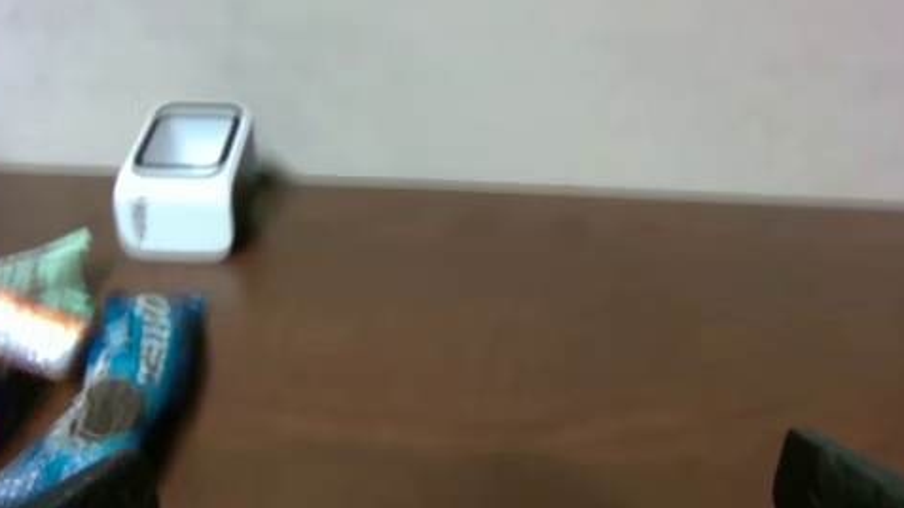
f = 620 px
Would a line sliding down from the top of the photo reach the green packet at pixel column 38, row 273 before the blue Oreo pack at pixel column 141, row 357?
Yes.
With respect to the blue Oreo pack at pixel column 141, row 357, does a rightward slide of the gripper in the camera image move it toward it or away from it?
Away from it.
